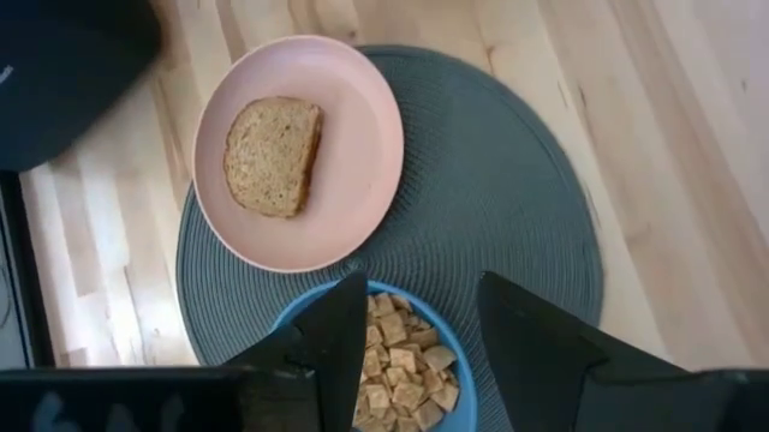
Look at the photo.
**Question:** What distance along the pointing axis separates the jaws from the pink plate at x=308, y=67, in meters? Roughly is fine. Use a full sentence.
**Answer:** Ignoring sideways offset, the pink plate at x=308, y=67 is ahead of the fingertips along the gripper's axis by 0.26 m.

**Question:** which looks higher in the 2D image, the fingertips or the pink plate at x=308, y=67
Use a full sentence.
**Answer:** The pink plate at x=308, y=67 is higher in the 2D image.

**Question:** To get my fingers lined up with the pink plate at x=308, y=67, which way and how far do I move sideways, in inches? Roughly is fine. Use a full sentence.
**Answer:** To be in line with the pink plate at x=308, y=67, the fingertips should slide 3 in to the left.

